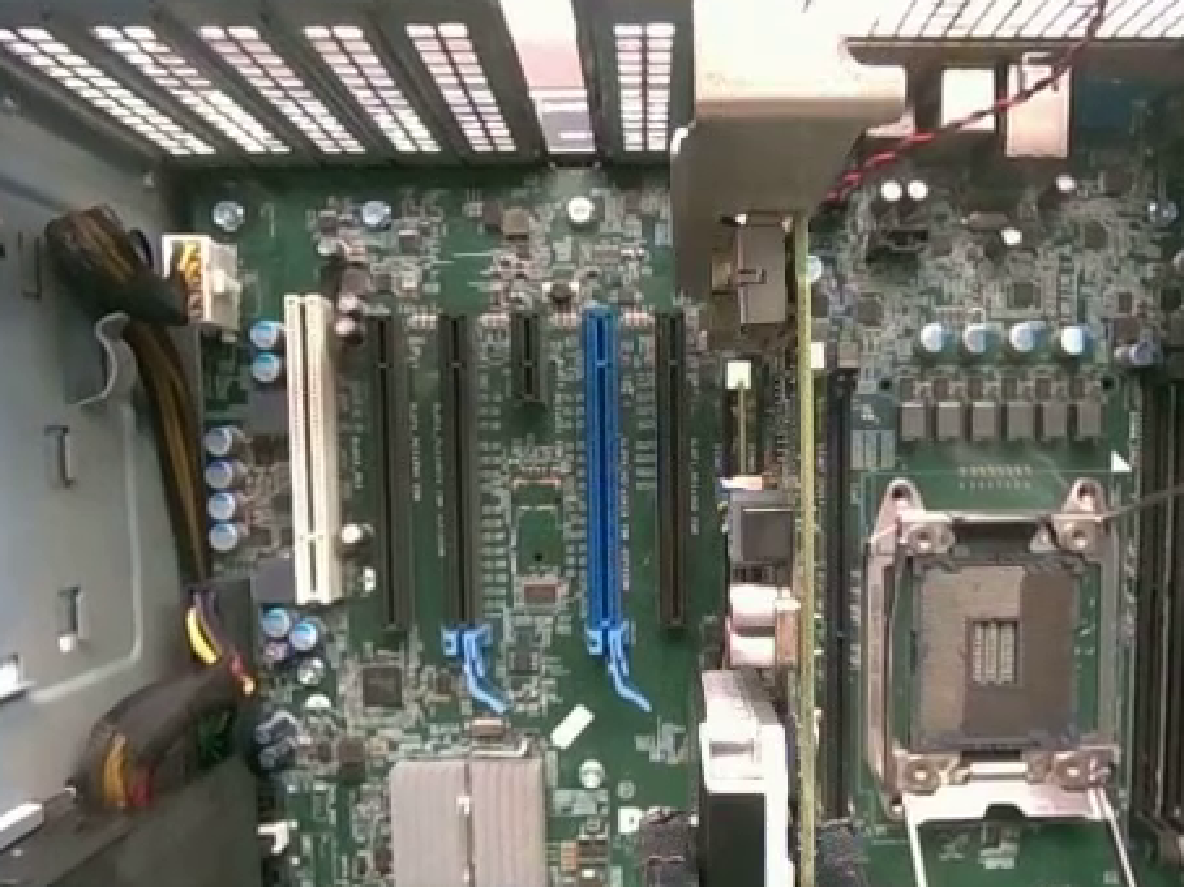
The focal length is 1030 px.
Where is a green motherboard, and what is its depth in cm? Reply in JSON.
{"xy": [512, 562], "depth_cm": 30.2}
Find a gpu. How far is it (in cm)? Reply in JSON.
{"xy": [744, 820], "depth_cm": 12.5}
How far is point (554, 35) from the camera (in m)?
0.206
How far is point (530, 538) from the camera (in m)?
0.302
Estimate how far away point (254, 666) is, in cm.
29.6
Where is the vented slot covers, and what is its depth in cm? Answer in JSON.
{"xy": [249, 76], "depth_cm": 22.2}
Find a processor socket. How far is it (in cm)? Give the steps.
Pixel: (992, 656)
Edges: (991, 515), (991, 815)
Apparent span = 815 - 515 = 300 px
True span ≈ 8.9 cm
Distance from the camera = focal length * true span / apparent span = 1030 * 8.9 / 300 = 30.6 cm
